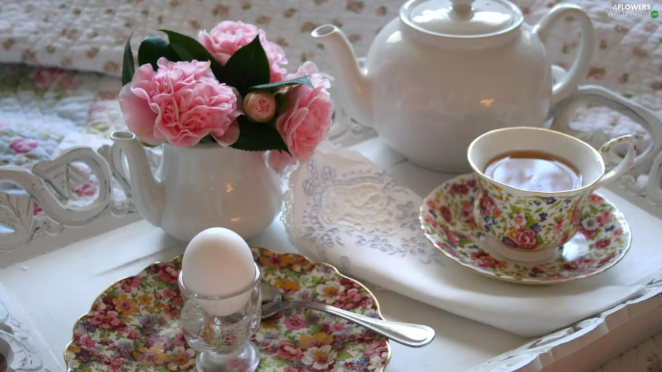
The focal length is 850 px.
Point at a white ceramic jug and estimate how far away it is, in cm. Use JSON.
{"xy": [201, 187], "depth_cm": 56.7}
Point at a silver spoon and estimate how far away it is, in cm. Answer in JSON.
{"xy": [368, 322], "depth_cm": 51.7}
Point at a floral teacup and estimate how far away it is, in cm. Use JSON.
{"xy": [538, 208], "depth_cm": 54.9}
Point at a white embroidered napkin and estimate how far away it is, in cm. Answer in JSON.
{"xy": [407, 261], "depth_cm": 58.1}
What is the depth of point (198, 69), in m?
0.531
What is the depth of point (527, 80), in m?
0.625
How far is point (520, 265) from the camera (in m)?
0.577
